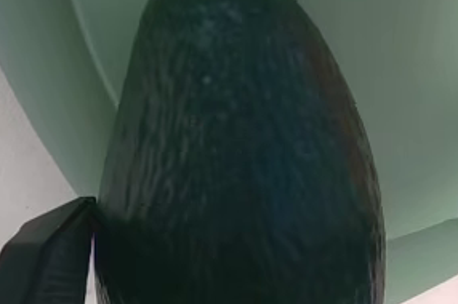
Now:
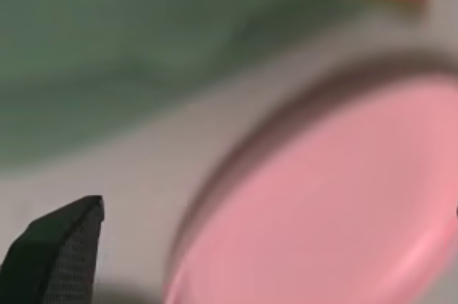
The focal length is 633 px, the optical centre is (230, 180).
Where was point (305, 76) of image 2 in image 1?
out of view
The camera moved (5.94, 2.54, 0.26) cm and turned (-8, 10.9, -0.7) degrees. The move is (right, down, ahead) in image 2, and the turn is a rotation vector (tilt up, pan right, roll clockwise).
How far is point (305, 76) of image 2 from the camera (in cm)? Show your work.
Same point in image 1: out of view, so can't triangulate
Depth ≈ 23.5 cm
